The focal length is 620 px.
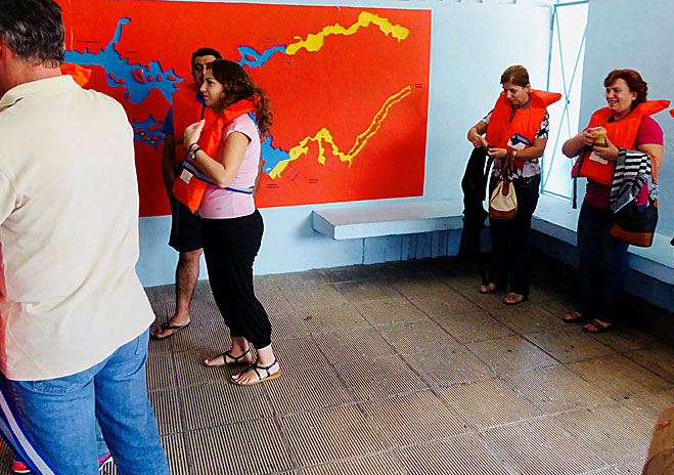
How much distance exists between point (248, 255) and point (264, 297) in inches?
59.8

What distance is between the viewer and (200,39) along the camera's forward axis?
4264 mm

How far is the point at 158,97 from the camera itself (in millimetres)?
4264

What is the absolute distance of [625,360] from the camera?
344 centimetres

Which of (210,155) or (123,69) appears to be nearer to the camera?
(210,155)

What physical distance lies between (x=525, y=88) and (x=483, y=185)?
2.55 feet

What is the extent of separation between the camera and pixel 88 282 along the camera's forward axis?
1.48 meters

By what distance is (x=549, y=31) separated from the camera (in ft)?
17.0

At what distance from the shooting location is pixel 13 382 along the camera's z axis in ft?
4.86

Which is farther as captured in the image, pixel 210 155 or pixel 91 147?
pixel 210 155

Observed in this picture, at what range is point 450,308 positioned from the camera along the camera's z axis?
4213 mm

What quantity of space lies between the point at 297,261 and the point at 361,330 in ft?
3.99

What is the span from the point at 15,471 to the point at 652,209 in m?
3.34

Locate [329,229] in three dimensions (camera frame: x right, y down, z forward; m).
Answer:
(-0.05, -0.06, 4.53)

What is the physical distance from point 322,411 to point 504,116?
2.34 meters

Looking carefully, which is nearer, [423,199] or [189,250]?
[189,250]

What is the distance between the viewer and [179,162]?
3.72 metres

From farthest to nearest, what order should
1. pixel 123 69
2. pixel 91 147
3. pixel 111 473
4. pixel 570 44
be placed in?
pixel 570 44 → pixel 123 69 → pixel 111 473 → pixel 91 147

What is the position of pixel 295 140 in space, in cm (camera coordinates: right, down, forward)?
(-31, -72, 465)

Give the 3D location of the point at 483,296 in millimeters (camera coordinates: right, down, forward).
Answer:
(1047, 421, 4441)

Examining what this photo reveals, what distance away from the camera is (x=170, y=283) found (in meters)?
4.61

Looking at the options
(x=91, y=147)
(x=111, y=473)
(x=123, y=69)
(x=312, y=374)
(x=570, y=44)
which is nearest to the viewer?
(x=91, y=147)

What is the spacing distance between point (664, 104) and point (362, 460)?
8.30ft
